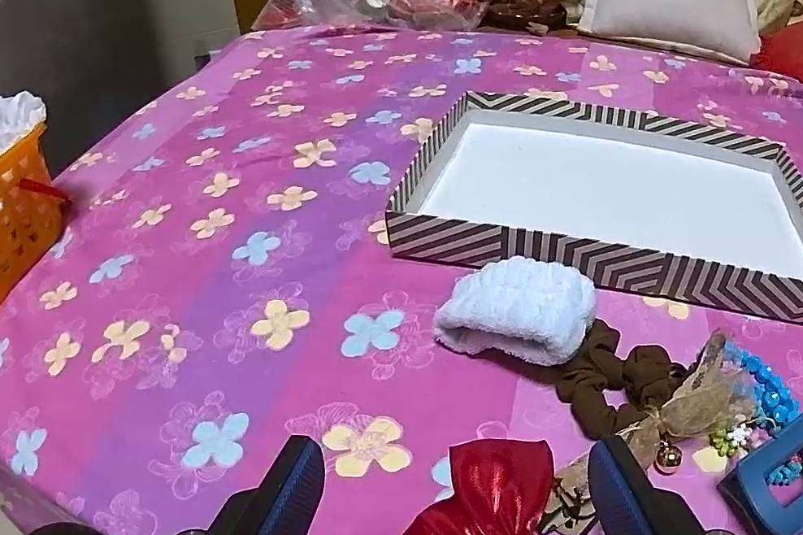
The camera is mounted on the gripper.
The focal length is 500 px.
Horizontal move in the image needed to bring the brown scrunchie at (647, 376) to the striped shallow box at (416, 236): left.
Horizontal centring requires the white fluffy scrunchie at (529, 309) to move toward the left.
